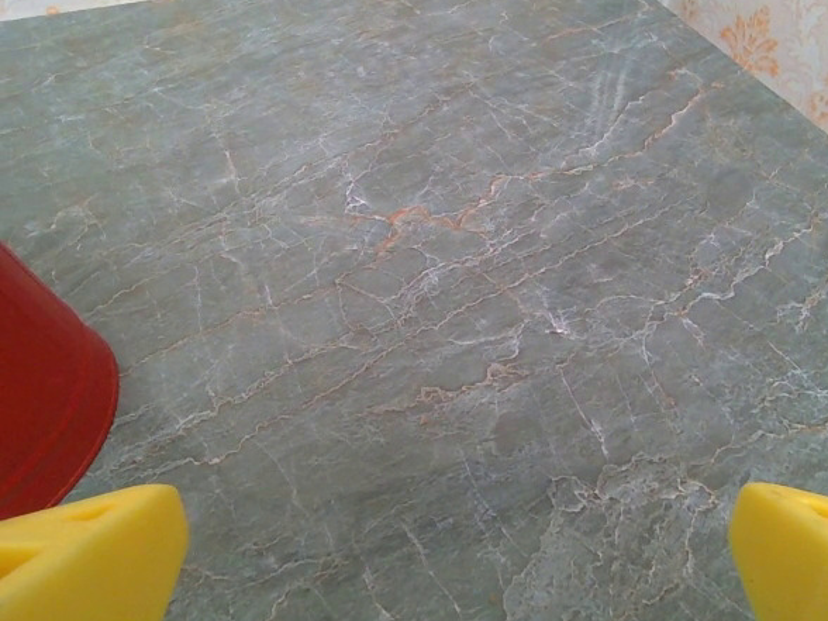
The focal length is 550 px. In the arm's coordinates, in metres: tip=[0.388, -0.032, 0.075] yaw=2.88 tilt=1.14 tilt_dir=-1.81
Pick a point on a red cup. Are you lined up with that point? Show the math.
Red cup: pixel (58, 366)
Where the gripper would land if it went straight down: (468, 591)
Error right in the image ≈ -0.114 m
Error up in the image ≈ 0.051 m
Image right, in the arm's axes = (cos(yaw), sin(yaw)) = (cos(2.88), sin(2.88)) = (-0.966, 0.259)
Image up, in the arm's axes = (-sin(yaw), cos(yaw)) = (-0.259, -0.966)
Move = error right · image right + error up · image up = -0.114 · (-0.966, 0.259) + 0.051 · (-0.259, -0.966) = (0.097, -0.079) m
New position = tip + move = (0.388, -0.032) + (0.097, -0.079) = (0.485, -0.111) m
Length of the move = √(0.097² + (-0.079)²) = 0.125 m
Lined up (within 0.02 m)? 0.125 ≥ 0.02, so no
